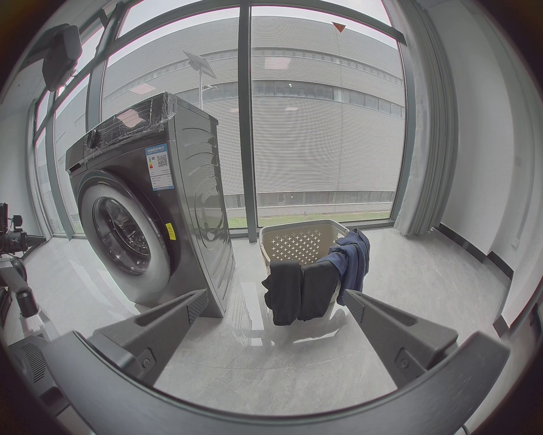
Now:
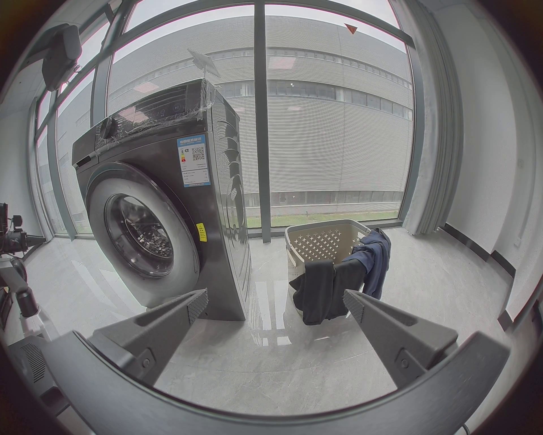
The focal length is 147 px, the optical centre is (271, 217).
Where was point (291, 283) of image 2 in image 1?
[263, 283]
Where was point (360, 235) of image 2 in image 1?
[339, 236]
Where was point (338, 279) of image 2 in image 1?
[308, 280]
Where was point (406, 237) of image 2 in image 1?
[397, 238]
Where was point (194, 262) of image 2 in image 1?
[165, 259]
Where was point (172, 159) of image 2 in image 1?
[143, 166]
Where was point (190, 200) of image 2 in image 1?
[160, 202]
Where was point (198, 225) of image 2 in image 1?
[167, 225]
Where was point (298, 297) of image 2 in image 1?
[268, 297]
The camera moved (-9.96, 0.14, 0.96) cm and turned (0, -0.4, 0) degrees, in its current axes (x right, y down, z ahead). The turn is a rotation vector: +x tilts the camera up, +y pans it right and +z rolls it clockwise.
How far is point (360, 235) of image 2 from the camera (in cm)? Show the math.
In image 1: (339, 236)
Lens distortion: too large to triangulate
Depth by eye ≈ 63.6 cm
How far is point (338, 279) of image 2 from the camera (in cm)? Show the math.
In image 1: (308, 280)
Lens distortion: too large to triangulate
Depth by eye ≈ 43.8 cm
